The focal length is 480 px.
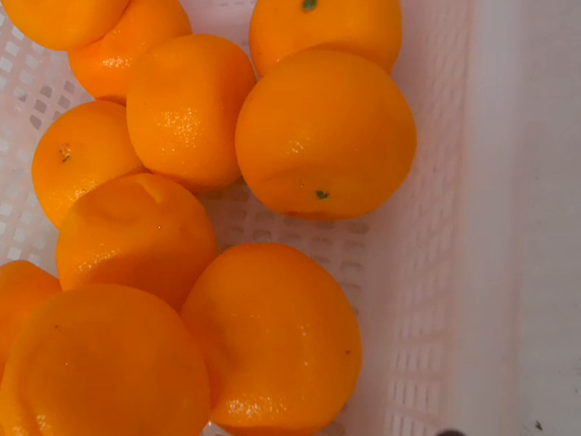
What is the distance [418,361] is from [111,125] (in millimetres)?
173

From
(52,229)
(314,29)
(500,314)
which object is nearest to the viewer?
(500,314)

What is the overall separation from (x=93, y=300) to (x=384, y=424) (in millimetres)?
122

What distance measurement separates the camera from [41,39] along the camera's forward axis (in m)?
0.22

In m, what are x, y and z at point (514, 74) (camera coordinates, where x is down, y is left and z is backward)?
(-0.040, -0.063, -0.151)

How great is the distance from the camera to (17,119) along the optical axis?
233 millimetres

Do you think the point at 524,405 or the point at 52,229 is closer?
the point at 524,405

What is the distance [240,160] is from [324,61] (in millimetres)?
52

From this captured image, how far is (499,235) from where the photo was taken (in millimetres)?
139

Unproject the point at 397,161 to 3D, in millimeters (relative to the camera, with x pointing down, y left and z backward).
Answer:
(-21, -39, -194)

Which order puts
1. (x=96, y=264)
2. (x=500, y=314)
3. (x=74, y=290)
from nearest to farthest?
(x=500, y=314) < (x=74, y=290) < (x=96, y=264)

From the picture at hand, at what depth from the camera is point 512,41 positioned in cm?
15.4

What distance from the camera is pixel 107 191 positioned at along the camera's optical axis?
216 millimetres

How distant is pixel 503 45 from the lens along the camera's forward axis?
154 millimetres

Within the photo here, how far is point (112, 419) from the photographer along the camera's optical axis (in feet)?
0.47

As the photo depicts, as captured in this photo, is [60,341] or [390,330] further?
[390,330]

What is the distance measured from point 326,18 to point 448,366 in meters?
0.15

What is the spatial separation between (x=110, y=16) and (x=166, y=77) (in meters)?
0.04

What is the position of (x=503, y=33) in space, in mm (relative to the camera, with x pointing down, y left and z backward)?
(-52, -62, -155)

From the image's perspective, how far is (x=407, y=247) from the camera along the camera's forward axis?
20.8 centimetres

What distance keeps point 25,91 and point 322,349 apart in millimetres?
197

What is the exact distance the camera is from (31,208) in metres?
0.24

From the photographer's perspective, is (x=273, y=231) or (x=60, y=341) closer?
(x=60, y=341)
